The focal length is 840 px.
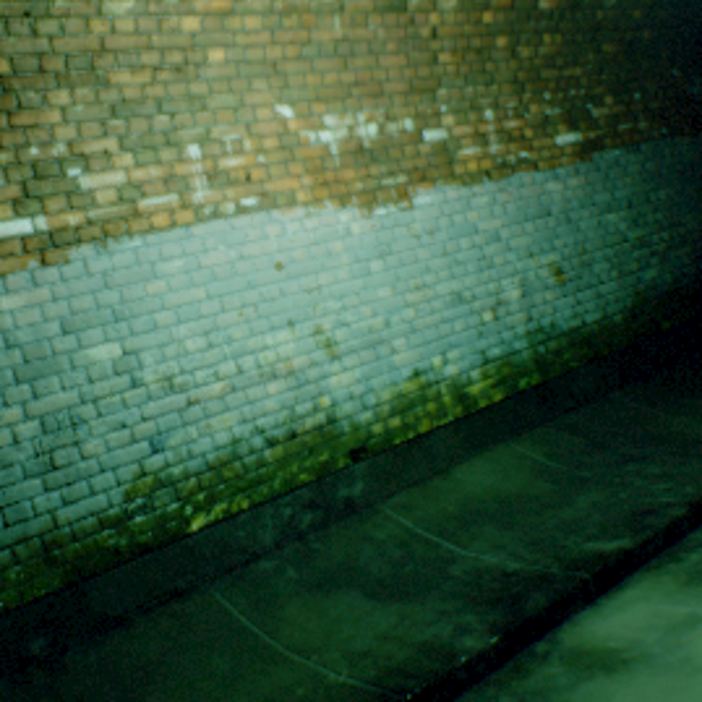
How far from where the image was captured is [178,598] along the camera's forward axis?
414 centimetres

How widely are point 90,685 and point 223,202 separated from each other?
2754mm

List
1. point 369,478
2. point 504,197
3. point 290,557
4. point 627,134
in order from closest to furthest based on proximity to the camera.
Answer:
point 290,557
point 369,478
point 504,197
point 627,134

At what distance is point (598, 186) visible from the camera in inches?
300

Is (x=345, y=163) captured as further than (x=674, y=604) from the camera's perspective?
Yes

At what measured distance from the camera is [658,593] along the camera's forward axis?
13.5 ft

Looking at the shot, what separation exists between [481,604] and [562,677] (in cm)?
62

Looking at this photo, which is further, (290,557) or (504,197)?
(504,197)

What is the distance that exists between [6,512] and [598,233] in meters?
5.49

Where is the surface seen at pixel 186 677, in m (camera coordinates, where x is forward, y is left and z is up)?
(3.67, 0.75, -1.43)

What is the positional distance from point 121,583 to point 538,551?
7.05 feet

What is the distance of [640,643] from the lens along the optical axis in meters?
3.67

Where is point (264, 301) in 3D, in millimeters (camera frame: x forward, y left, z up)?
(5052, 552, 310)

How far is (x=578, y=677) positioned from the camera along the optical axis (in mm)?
3498

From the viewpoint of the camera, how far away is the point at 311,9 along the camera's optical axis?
540 cm

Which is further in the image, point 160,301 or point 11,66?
point 160,301

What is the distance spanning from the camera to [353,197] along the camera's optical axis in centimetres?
567

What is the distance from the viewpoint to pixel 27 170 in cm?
410

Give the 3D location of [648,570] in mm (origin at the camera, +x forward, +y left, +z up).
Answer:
(4429, -1379, -1046)

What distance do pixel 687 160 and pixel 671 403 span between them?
304 centimetres

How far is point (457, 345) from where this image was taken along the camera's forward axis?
612 cm

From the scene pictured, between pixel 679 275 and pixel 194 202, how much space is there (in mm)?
5126

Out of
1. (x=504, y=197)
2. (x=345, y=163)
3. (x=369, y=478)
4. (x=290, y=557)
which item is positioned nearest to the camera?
(x=290, y=557)
